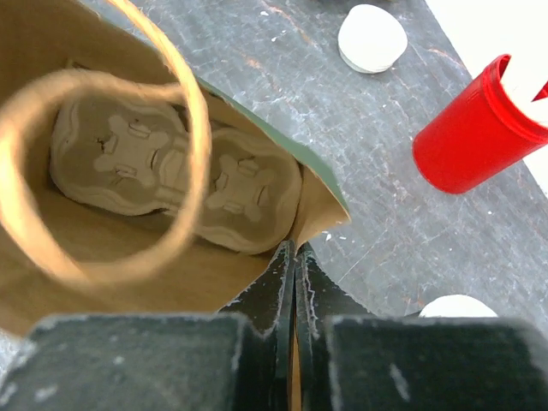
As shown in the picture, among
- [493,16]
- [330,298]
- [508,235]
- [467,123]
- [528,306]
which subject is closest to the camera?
[330,298]

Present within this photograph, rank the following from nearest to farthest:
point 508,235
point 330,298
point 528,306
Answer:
point 330,298 < point 528,306 < point 508,235

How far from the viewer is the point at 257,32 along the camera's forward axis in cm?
50.6

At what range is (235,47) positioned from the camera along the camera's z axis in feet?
1.592

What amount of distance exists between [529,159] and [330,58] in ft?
1.160

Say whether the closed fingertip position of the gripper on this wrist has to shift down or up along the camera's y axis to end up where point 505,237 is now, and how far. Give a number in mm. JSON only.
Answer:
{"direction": "down", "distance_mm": 26}

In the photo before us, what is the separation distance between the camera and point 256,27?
509 mm

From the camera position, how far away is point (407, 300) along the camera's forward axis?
0.408 meters

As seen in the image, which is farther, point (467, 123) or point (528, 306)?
point (528, 306)

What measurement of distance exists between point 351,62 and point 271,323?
0.512 metres

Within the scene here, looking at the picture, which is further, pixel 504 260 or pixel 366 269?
pixel 504 260

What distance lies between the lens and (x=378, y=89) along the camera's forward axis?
1.720 ft

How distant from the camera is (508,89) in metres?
0.402

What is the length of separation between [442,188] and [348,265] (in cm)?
18.2

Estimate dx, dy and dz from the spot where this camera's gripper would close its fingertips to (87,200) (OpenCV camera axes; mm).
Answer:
(-133, -20, 106)

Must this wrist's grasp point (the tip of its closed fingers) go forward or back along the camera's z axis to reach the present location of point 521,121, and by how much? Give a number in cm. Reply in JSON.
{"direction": "forward", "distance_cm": 20.6}

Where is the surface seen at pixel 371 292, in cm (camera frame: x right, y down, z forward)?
(10.8, 9.6, 40.1)

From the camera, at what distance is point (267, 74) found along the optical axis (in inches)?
18.96

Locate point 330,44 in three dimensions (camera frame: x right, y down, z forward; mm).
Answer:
(84, -234, 534)

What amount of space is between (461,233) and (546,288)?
14.2 cm

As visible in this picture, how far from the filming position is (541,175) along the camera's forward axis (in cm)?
54.3

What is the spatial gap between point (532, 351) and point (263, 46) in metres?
0.522

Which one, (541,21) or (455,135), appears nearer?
(455,135)

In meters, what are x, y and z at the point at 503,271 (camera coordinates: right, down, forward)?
(0.297, 0.085, 0.458)

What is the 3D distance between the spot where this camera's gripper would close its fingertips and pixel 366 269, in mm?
283

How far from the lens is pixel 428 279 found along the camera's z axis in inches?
16.74

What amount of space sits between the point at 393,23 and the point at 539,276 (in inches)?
15.87
